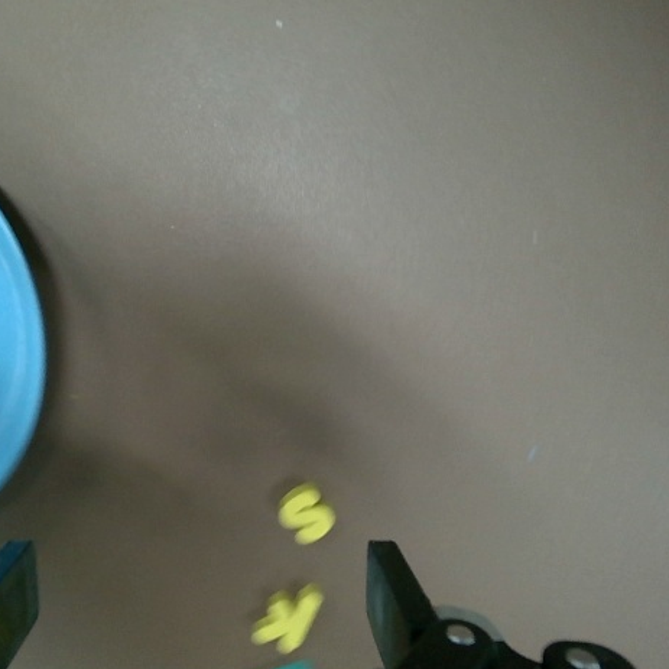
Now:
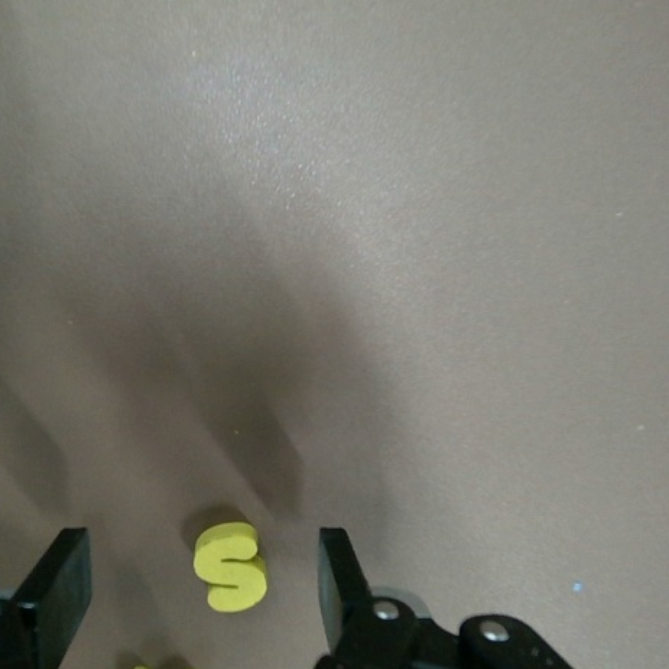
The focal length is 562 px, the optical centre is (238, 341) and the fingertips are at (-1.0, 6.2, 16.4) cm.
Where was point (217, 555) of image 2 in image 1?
[293, 510]
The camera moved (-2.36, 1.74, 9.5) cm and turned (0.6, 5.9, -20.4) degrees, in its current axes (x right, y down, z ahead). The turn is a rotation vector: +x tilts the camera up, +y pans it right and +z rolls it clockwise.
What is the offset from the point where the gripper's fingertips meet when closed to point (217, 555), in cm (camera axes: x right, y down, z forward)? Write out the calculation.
Same point in image 1: (293, 510)
Lens distortion: small
With the camera's turn undone = (293, 510) rotated by (-0.6, -5.9, 20.4) degrees = (173, 515)
Disparity in x = 173 - 217 = -44 px
Pixels from centre = 173 - 238 = -65 px
Depth = (focal length * move right - pixels from centre * move ahead) / disparity = (562 * (-2.36) - (-65) * 9.5) / (-44) = (-1326.32 - (-617.5)) / (-44) = -708.82 / (-44) = 16.1 cm
Right of the camera = (x - centre x) * depth / focal length = (217 - 238) * 16.1 / 562 = -0.6 cm
Down from the camera = (y - centre y) * depth / focal length = (555 - 341) * 16.1 / 562 = 6.1 cm
Offset = (right, down, depth) - fingertips = (-0.6, 6.1, 16.1) - (-1.0, 6.2, 16.4) = (0.4, -0.1, -0.3) cm
If I closed now, would that point be between the fingertips? yes
